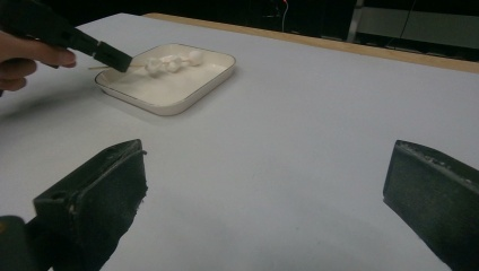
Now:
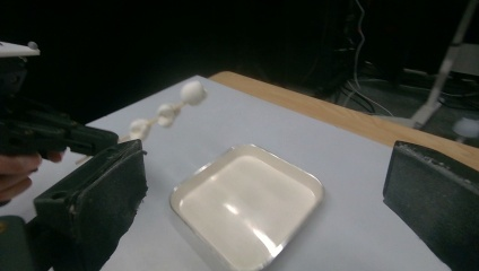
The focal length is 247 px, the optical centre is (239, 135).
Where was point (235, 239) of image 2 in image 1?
[159, 99]
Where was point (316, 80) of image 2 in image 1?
hidden
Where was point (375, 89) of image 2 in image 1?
hidden
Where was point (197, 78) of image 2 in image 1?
[121, 16]
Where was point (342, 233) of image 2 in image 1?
[250, 86]
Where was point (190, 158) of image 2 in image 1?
hidden
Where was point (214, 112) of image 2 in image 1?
[139, 35]
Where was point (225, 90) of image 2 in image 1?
[150, 21]
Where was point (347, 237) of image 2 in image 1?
[253, 87]
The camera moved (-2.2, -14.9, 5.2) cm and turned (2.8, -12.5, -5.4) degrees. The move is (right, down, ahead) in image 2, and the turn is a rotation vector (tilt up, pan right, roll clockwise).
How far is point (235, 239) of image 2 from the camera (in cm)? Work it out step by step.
Same point in image 1: (159, 99)
Lens distortion: small
Without the rotation = (159, 99) rotated by (-2.8, 12.5, 5.4) degrees = (219, 108)
Shift in y = 108 - 239 = -131 px
Pixels from centre = 108 - 135 = -27 px
Depth = (focal length * move down - pixels from centre * move ahead) / shift = (247 * (-14.9) - (-27) * 5.2) / (-131) = (-3680.3 - (-140.4)) / (-131) = -3539.9 / (-131) = 27.0 cm
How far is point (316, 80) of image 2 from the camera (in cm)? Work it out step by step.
Same point in image 1: hidden, so can't triangulate
Depth by eye ≈ 159.3 cm
